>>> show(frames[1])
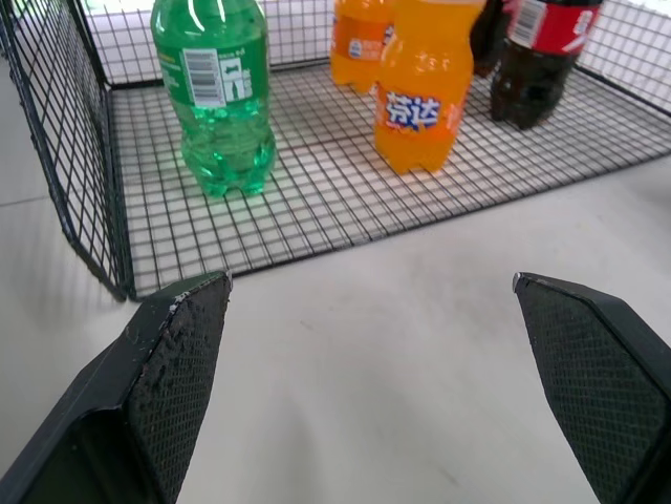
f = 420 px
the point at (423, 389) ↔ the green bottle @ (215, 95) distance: 19 cm
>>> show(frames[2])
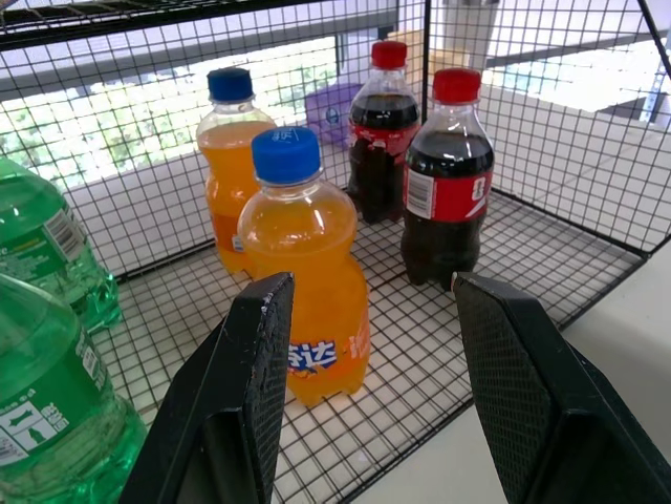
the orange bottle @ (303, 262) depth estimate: 19 cm
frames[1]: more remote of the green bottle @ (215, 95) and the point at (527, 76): the point at (527, 76)
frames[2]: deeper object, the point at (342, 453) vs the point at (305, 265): the point at (342, 453)
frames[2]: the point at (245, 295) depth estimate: 8 cm
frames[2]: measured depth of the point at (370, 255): 36 cm
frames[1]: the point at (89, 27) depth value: 35 cm
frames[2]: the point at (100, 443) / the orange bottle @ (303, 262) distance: 12 cm
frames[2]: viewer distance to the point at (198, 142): 29 cm
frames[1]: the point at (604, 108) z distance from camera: 40 cm
